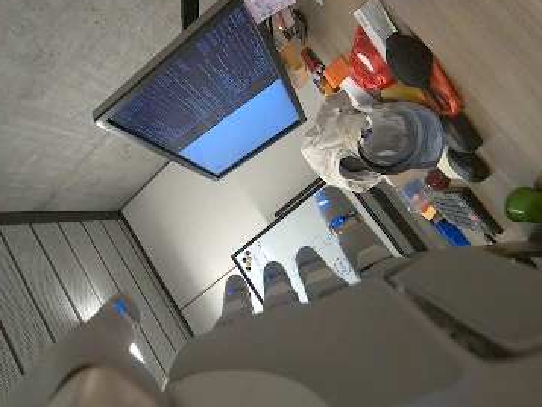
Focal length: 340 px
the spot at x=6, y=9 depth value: 88.7 cm
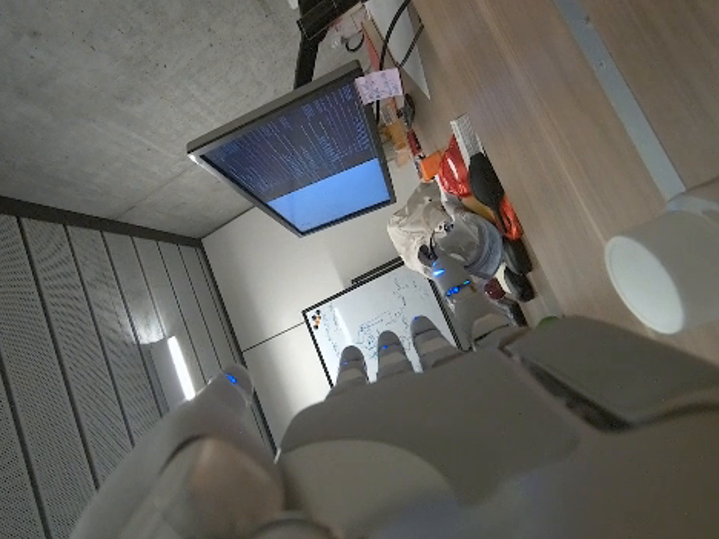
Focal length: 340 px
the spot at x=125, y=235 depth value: 181.2 cm
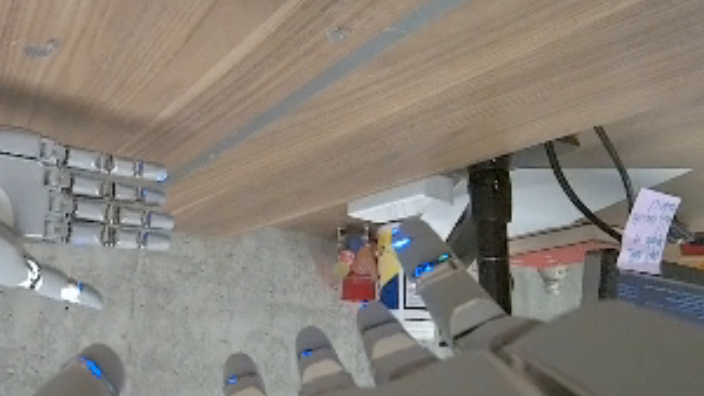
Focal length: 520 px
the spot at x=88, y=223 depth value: 44.5 cm
